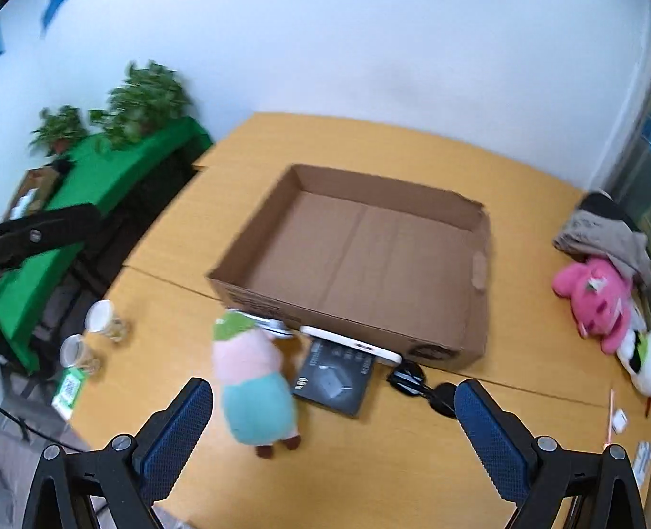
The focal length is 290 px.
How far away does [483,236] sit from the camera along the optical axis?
1.640 ft

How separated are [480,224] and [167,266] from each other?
0.659 m

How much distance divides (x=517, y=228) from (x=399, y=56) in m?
0.585

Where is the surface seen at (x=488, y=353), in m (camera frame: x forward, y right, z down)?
(0.411, 0.270, 0.141)

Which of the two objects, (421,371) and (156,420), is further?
(421,371)

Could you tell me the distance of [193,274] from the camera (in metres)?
0.545

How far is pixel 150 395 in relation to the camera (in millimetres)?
399

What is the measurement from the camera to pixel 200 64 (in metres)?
0.870

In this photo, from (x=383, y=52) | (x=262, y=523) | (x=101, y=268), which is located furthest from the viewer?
(x=101, y=268)

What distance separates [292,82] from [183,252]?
691 millimetres

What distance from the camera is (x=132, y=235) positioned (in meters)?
1.152

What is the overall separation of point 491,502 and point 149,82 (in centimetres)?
155.3

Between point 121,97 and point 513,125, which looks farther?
point 121,97

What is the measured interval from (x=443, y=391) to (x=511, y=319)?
0.657 feet

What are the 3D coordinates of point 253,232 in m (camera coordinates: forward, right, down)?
(0.508, -0.128, -0.058)

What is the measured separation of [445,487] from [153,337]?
1.816ft

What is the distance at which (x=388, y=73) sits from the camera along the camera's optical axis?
736 mm

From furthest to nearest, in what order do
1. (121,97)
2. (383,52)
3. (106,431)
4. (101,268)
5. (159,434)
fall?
(101,268), (121,97), (383,52), (106,431), (159,434)

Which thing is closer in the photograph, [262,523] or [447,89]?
[262,523]

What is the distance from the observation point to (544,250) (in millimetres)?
536

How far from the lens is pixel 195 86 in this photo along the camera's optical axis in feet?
3.167

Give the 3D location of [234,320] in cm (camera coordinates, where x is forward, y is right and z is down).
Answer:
(36.7, -12.0, 7.2)

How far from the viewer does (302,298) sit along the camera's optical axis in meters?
0.489
